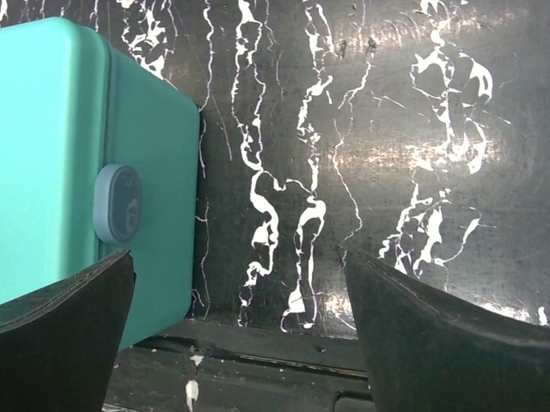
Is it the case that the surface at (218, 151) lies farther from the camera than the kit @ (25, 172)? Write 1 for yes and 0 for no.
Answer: 1
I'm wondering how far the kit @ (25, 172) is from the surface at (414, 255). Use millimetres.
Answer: 262
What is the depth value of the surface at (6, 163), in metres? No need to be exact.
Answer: 0.20
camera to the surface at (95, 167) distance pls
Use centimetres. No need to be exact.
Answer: 20
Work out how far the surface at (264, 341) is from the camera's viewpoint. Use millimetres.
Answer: 314
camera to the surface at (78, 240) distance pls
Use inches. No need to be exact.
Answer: 8
